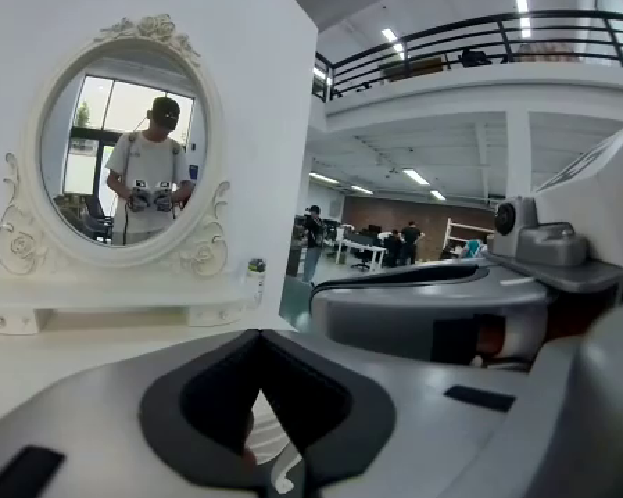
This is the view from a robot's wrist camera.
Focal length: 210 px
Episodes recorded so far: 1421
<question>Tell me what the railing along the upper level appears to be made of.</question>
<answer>It appears to be made of black-painted metal.</answer>
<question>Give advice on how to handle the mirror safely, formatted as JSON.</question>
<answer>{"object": "mirror", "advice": ["avoid knocking or pressing on the glass", "do not pull on the carved decorations", "move slowly when working close to it"]}</answer>
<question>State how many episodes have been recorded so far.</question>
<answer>1421 episodes</answer>
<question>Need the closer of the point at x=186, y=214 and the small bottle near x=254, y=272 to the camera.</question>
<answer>point at x=186, y=214</answer>
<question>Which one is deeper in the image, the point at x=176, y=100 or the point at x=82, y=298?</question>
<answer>point at x=176, y=100</answer>
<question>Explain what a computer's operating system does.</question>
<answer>It manages the computer's hardware and lets other programs run on it.</answer>
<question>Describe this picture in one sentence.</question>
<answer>A close-up view past grey gripper jaws shows a white vanity with an ornate oval mirror reflecting a person in a cap and white T-shirt, with a large open workspace and an upper balcony in the background.</answer>
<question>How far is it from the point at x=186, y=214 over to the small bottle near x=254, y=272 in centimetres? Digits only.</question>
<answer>28.6</answer>
